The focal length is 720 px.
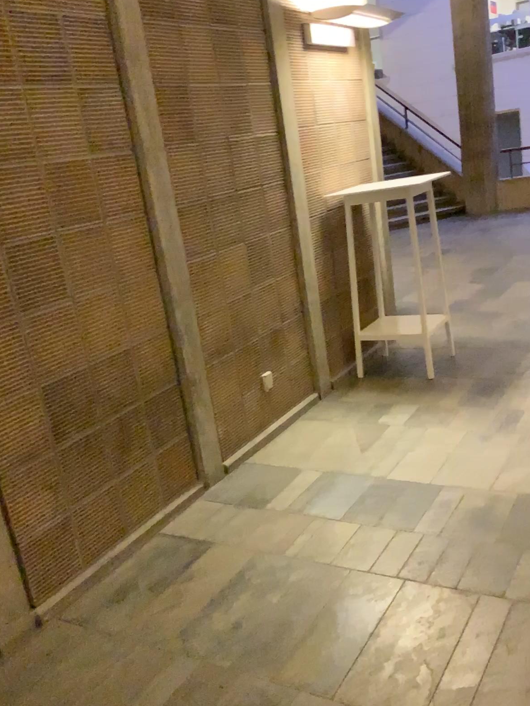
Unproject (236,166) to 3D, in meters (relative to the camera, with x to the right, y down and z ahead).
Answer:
(-0.14, -0.95, 3.67)

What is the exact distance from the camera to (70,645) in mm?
2390

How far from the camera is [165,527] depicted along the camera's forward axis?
3097mm

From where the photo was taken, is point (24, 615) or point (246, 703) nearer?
point (246, 703)

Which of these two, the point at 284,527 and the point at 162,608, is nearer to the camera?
the point at 162,608

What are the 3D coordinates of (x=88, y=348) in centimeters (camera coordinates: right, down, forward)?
(-69, -2, 278)

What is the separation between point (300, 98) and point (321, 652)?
310 cm

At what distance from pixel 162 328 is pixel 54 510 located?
3.08 feet

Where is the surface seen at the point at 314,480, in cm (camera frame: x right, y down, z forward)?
(23, 59, 334)

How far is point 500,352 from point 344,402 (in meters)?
1.20

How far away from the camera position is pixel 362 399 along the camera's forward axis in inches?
168

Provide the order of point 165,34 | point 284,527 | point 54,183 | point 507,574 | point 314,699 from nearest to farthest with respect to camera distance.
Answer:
point 314,699, point 507,574, point 54,183, point 284,527, point 165,34

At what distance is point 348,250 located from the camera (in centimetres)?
478

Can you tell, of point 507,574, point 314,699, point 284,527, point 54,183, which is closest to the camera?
point 314,699

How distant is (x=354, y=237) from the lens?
492 centimetres

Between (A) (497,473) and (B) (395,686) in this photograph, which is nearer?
(B) (395,686)

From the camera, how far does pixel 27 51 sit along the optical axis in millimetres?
2504

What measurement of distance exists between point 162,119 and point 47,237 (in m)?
0.89

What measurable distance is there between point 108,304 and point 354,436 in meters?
1.53

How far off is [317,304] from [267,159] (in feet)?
3.05

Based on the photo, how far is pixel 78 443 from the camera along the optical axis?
2741 millimetres

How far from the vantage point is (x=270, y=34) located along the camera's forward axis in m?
3.92

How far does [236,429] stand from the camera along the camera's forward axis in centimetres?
371
